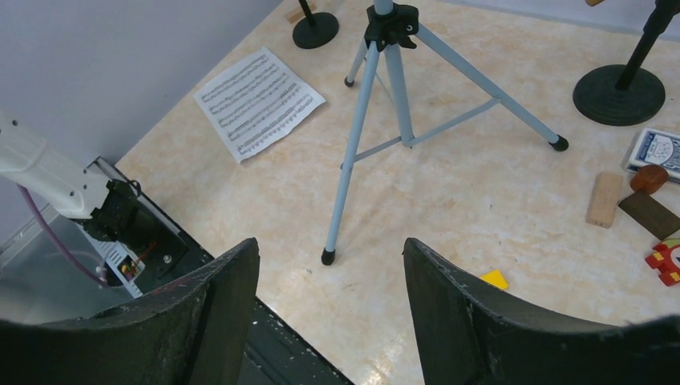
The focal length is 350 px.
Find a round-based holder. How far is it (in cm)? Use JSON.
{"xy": [313, 34], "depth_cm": 79.3}
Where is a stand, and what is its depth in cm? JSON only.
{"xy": [619, 92], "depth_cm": 50.8}
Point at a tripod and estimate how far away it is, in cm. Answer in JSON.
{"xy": [393, 18], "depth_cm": 35.4}
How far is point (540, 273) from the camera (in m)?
0.436
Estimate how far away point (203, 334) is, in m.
0.085
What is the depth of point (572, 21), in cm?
62.3
